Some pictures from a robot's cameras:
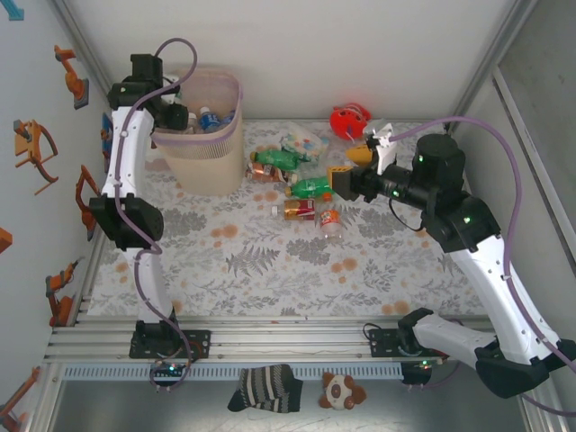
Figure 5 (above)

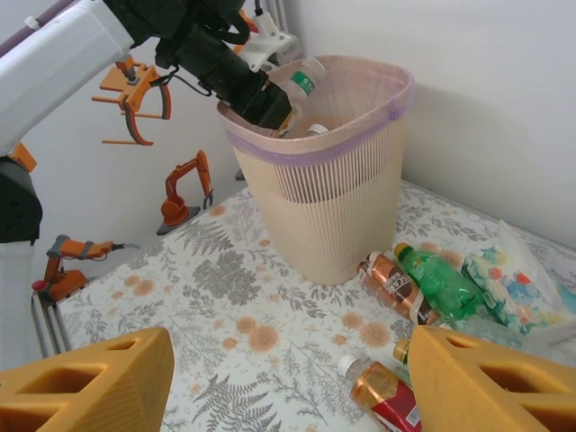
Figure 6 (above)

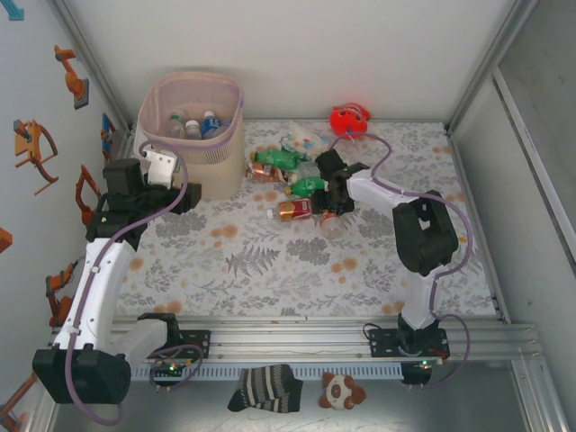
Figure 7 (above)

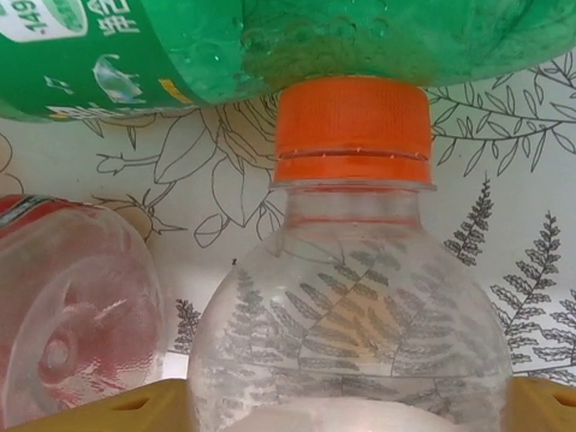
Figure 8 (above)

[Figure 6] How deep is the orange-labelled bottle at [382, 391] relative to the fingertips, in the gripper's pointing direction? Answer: 0.21 m along the approach axis.
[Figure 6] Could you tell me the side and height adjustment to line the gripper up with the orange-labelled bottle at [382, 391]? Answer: I'd say 0.11 m to the right and 0.30 m down.
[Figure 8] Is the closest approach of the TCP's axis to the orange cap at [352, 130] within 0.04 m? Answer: no
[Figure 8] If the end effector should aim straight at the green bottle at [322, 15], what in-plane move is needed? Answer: 0.00 m to the left and 0.07 m up, then it's aligned.
